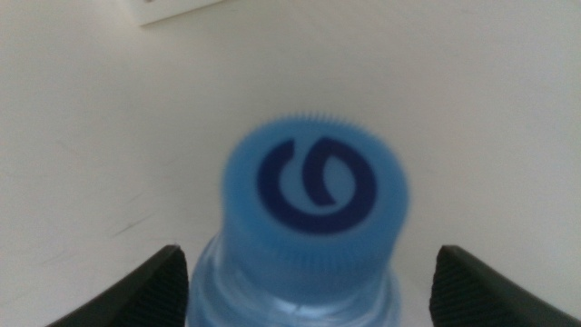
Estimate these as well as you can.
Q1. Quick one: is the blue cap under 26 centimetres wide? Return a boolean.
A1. True

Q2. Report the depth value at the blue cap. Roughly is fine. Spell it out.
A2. Twenty-seven centimetres.

